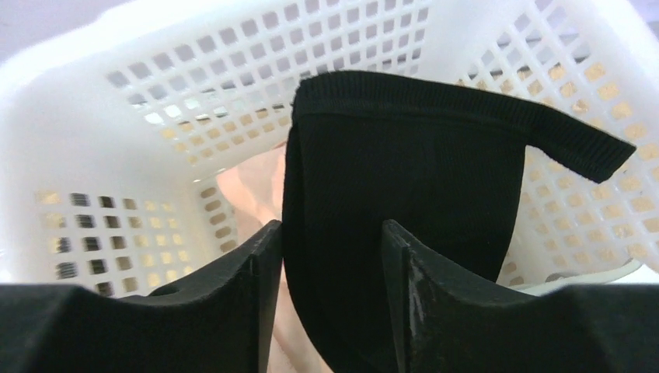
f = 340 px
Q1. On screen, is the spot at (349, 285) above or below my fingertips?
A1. below

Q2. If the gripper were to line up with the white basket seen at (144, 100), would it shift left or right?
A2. left

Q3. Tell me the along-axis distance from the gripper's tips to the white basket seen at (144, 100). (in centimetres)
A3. roughly 5.0 centimetres

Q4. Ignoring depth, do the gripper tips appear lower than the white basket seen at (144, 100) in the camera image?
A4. yes

